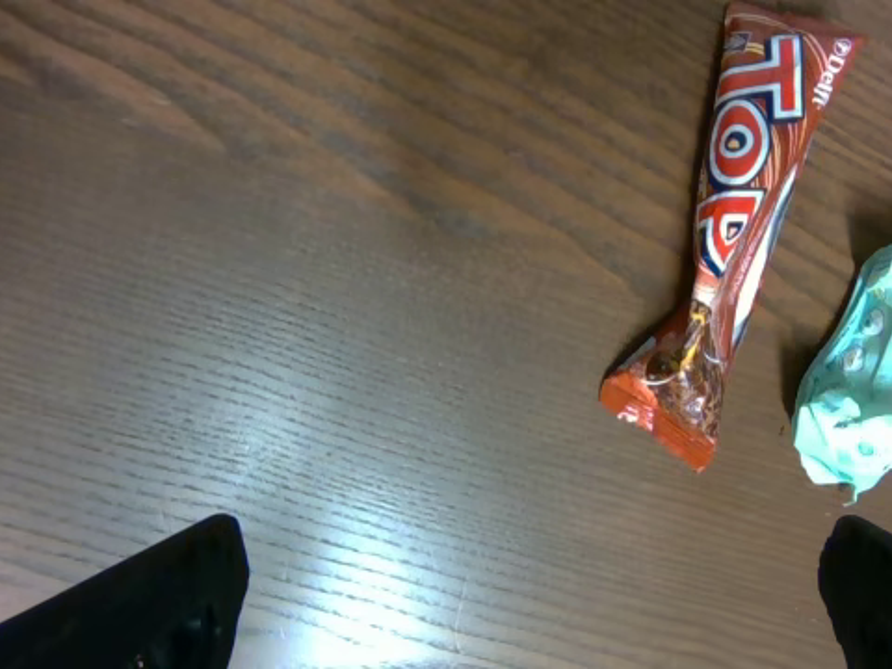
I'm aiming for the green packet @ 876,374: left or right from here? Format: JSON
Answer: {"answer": "right"}
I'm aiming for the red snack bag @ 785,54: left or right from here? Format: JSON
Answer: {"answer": "right"}
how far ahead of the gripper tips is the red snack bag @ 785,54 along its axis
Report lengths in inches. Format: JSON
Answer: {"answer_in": 6.4}
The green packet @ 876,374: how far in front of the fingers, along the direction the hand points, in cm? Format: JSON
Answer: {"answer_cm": 14.0}
